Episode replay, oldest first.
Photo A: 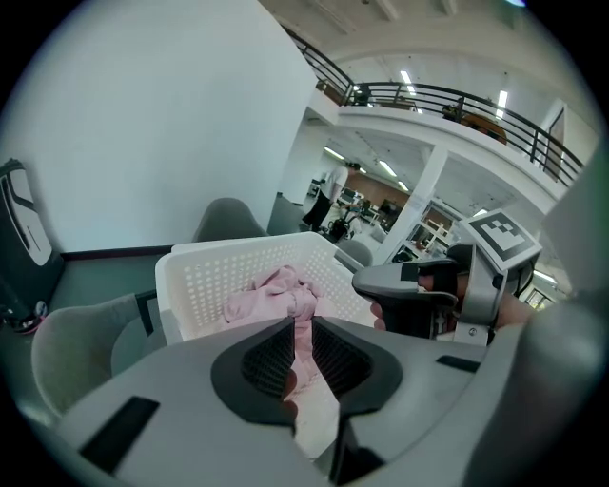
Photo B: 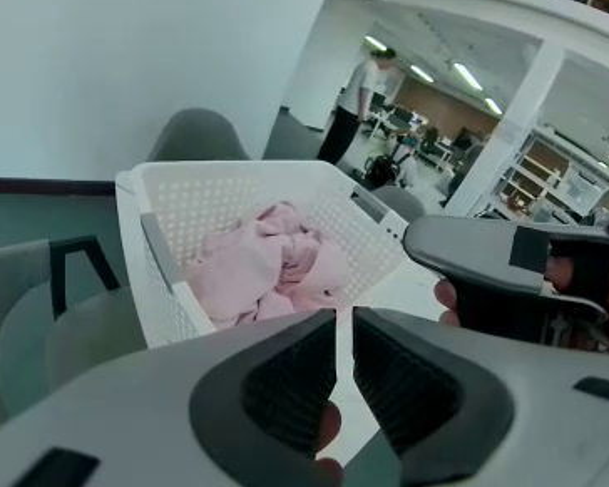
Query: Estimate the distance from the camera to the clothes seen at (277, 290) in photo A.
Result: The distance from the camera to the clothes seen at (277, 290) in photo A comes out to 11.0 in.
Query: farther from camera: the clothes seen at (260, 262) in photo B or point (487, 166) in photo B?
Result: For the clothes seen at (260, 262) in photo B versus point (487, 166) in photo B, the deeper object is point (487, 166) in photo B.
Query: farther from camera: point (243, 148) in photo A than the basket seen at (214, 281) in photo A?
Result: yes
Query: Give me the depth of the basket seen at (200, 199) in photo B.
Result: The range from the camera to the basket seen at (200, 199) in photo B is 13.8 in.
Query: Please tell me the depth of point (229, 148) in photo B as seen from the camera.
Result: The estimated depth of point (229, 148) in photo B from the camera is 38.6 in.
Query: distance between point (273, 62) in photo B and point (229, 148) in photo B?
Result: The estimated distance from point (229, 148) in photo B to point (273, 62) in photo B is 31.4 in.
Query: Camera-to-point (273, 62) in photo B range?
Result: The photo places point (273, 62) in photo B at a depth of 51.8 in.
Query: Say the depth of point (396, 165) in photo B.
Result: Seen from the camera, point (396, 165) in photo B lies at a depth of 100.4 in.
